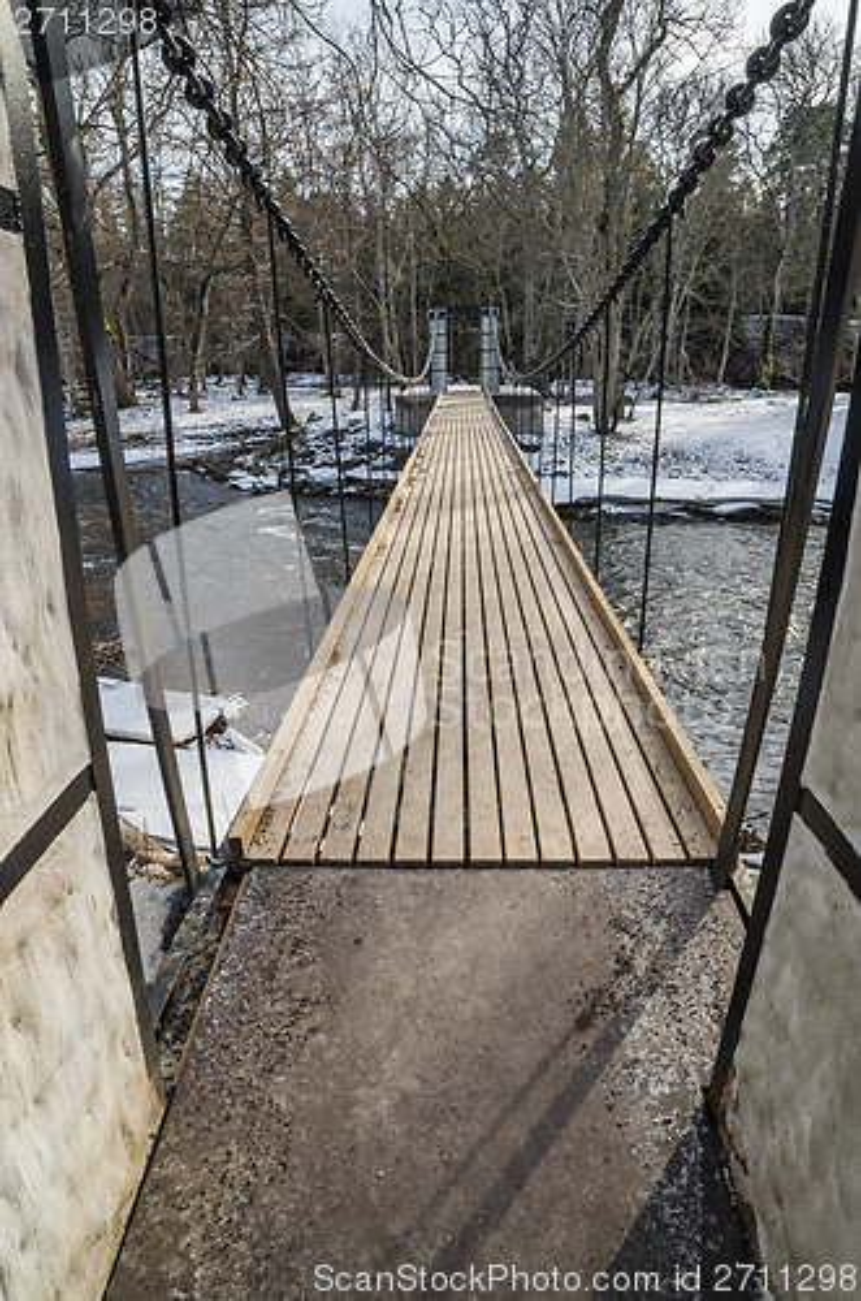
Operator: What distance separates the suspension bridge at column 477, row 693 from the camera?
Robot: 2.92 m.
Operator: depth from camera for point column 646, row 912
Robot: 2.06 m.
Operator: Is the separation between point column 503, row 833 and the camera under 1.5 m?
Robot: No.
